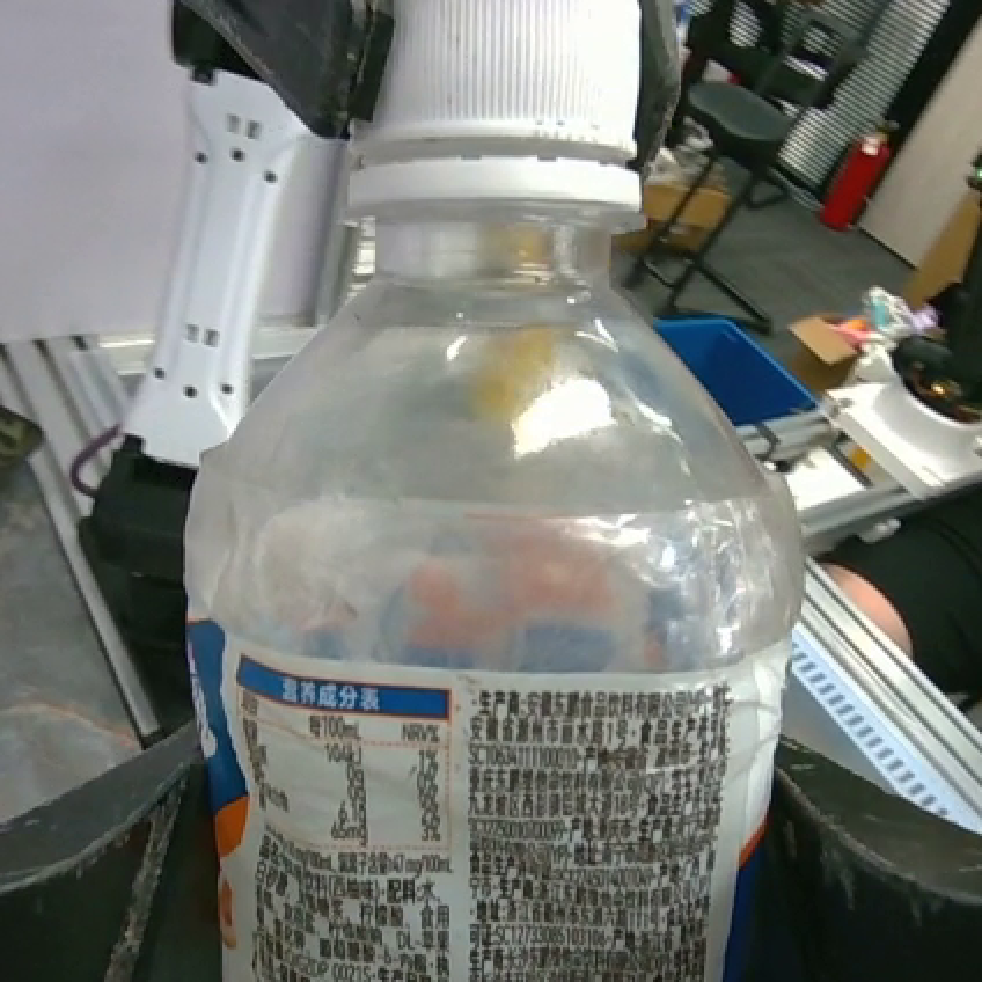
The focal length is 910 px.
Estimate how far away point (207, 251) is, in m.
0.450
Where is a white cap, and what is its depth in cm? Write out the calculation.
Location: (510, 93)
Opposite edges: (378, 107), (635, 107)
Apparent size = 635 − 378 = 257 px
Real size ≈ 2.5 cm
Depth = focal length × real size / apparent size = 910 × 2.5 / 257 = 8.9 cm
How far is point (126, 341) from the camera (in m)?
0.766
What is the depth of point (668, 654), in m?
0.076
